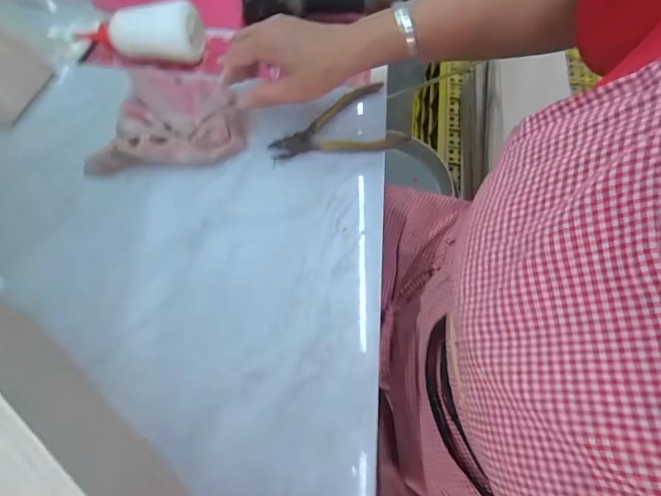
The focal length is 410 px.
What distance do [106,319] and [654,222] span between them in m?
0.404

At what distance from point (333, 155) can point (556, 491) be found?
0.354 meters

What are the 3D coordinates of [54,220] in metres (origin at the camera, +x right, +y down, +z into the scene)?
(-0.273, -0.028, 0.406)

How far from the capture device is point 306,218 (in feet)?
1.397

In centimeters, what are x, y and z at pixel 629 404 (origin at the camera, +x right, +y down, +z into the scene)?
(11.5, 6.0, 15.7)

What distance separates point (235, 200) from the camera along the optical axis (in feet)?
1.396

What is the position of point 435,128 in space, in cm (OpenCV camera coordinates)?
(26.1, -29.8, 102.1)

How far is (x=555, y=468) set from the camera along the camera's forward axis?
0.173 m

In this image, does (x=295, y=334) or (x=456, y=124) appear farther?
(x=456, y=124)

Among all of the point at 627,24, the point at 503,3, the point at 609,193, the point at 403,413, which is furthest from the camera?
the point at 403,413

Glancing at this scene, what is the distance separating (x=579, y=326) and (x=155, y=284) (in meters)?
0.352

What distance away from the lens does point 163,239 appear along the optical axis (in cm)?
41.1

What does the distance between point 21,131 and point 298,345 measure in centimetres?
38.3

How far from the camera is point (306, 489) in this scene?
33.5 cm

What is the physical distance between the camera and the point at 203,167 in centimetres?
43.8

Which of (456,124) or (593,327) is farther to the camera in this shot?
(456,124)

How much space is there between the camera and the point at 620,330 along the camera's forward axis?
16.8 cm

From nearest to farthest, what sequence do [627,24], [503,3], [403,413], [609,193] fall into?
[609,193] < [627,24] < [503,3] < [403,413]

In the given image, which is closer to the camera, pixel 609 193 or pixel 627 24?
pixel 609 193

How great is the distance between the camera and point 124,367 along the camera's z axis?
364 millimetres

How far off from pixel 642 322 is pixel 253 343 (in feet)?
0.969

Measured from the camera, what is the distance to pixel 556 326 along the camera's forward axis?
0.610 feet

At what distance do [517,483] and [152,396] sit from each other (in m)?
0.293
